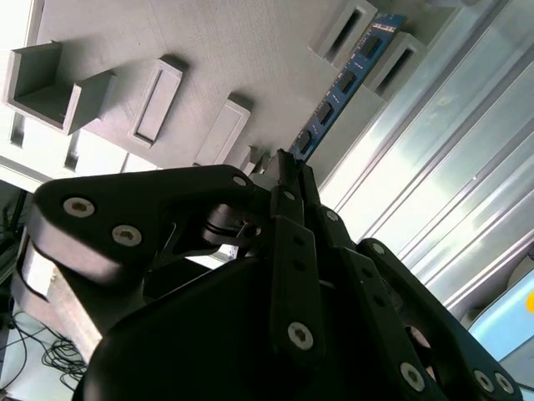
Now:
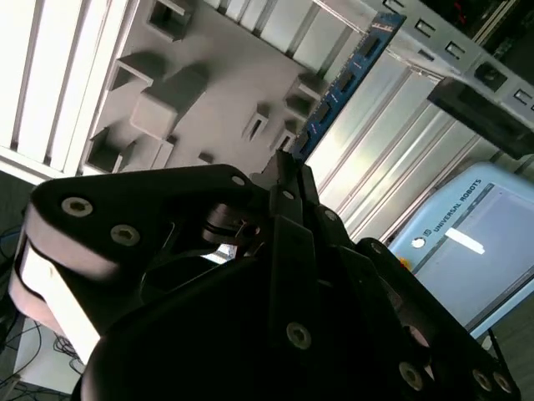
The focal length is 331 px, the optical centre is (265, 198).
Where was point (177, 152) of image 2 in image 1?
[188, 91]
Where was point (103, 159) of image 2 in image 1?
[50, 102]
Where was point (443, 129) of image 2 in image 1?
out of view
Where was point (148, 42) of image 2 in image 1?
out of view
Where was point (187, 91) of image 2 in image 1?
out of view
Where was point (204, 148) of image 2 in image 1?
[239, 83]
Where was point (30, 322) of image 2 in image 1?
[15, 334]
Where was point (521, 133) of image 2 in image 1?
out of view
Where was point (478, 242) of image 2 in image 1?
out of view
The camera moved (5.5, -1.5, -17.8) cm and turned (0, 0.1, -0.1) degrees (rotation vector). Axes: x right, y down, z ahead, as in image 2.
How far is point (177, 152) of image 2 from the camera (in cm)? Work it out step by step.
Match in image 1: (188, 91)
Lens distortion: small
With the camera's turn undone = (188, 91) rotated by (0, -0.1, 0.1) degrees = (188, 91)
Disparity in y = 91 - 152 = -61 px
Pixels from centre = 91 - 198 = -107 px
Depth = (focal length * move down - pixels from centre * move ahead) / disparity = (331 * (-1.5) - (-107) * (-17.8)) / (-61) = (-496.5 - 1904.6) / (-61) = -2401.1 / (-61) = 39.4 cm
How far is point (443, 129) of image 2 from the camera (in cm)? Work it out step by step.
Match in image 1: out of view, so can't triangulate
Depth by eye ~ 38.0 cm
